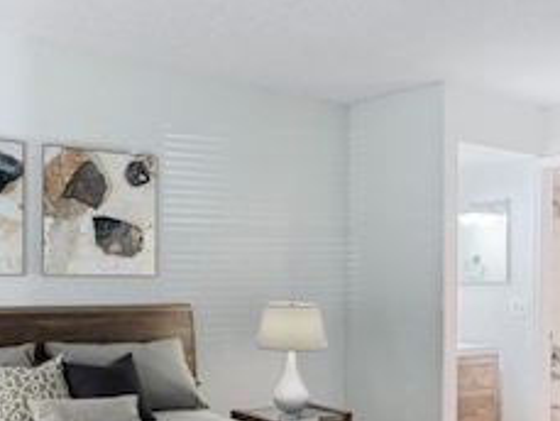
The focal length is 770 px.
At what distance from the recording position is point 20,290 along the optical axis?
3808 millimetres

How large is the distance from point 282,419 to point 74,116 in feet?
6.64

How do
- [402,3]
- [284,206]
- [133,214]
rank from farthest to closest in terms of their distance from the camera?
[284,206], [133,214], [402,3]

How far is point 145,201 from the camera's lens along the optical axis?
14.2ft

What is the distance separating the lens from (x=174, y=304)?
172 inches

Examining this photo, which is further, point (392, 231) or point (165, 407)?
point (392, 231)

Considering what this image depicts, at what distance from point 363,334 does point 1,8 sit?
3.12m

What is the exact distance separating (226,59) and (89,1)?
112 centimetres

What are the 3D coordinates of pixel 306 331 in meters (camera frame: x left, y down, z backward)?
(-0.13, 0.68, -4.31)

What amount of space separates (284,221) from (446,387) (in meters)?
1.42

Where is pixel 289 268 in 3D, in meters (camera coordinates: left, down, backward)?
(-0.04, 0.38, -5.06)

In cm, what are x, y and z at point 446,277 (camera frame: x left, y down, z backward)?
(-97, 41, -482)

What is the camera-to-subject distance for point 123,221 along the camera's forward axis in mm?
4230

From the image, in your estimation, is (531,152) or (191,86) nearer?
(191,86)

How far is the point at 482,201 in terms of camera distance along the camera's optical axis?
6.05 m

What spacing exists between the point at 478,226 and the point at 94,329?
3.27 meters

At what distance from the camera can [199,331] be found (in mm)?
4564

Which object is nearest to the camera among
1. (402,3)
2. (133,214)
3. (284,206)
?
(402,3)

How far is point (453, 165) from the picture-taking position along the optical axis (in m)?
4.95

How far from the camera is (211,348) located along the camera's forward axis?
4620mm

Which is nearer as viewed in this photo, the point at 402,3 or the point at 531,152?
the point at 402,3

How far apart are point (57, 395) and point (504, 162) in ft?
12.8

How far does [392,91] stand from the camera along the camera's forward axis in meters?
5.22
